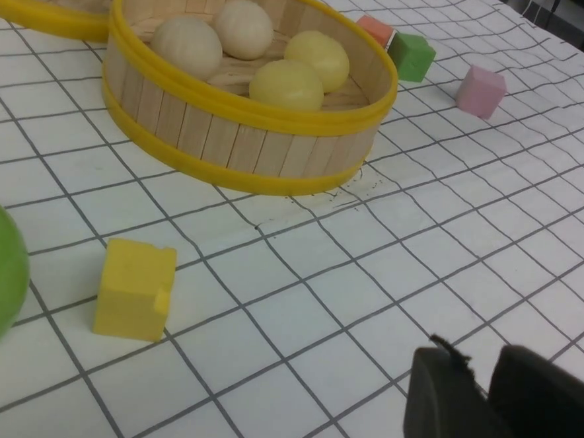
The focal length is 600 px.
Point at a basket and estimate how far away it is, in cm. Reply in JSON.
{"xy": [248, 146], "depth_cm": 38.2}
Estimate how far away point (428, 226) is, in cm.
43.2
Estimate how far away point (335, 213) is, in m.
0.411
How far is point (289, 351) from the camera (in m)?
0.311
